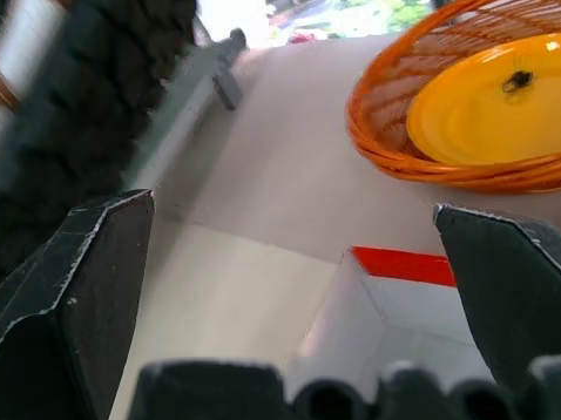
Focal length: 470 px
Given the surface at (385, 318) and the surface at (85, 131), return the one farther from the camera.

The surface at (385, 318).

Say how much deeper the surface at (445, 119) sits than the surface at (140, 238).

Roughly 327 millimetres.

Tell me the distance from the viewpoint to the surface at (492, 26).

Roughly 433 millimetres.

